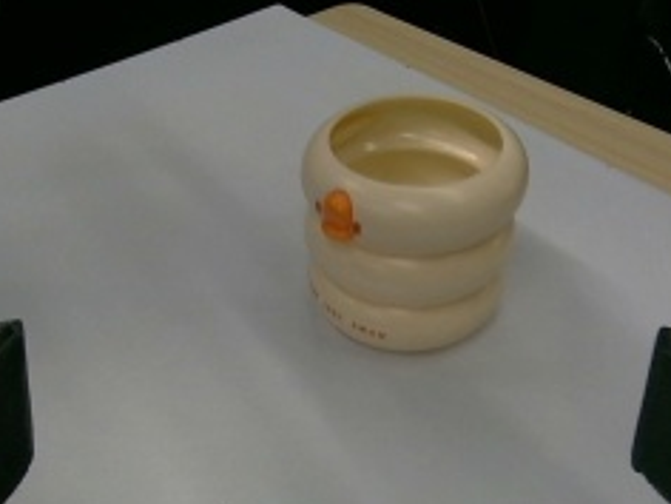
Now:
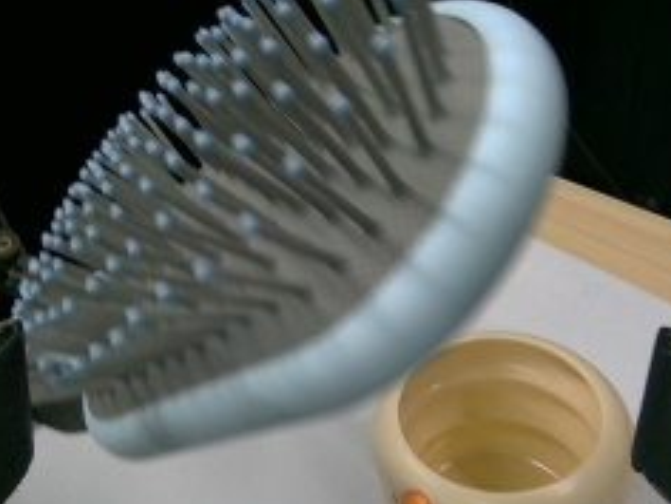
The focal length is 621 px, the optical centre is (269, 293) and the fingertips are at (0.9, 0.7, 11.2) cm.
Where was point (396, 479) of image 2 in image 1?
[321, 185]
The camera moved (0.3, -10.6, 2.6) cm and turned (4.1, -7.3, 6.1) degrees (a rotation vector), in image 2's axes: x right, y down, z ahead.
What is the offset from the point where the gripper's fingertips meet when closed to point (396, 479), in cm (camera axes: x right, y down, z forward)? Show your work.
Same point in image 1: (321, 185)
Lens distortion: small
Without the rotation = (321, 185) rotated by (-4.1, 7.3, -6.1) degrees = (391, 220)
Shift in y = 220 - 479 = -259 px
Pixels from centre = 220 - 293 = -73 px
Depth = (focal length * move down - pixels from centre * move ahead) / shift = (621 * (-10.6) - (-73) * 2.6) / (-259) = (-6582.6 - (-189.8)) / (-259) = -6392.8 / (-259) = 24.7 cm
Right of the camera = (x - centre x) * depth / focal length = (396 - 269) * 24.7 / 621 = 5.1 cm
Down from the camera = (y - centre y) * depth / focal length = (479 - 293) * 24.7 / 621 = 7.4 cm
Offset = (right, down, depth) - fingertips = (5.1, 7.4, 24.7) - (0.9, 0.7, 11.2) = (4.2, 6.7, 13.5) cm
Would the fingertips close on that exact spot? no
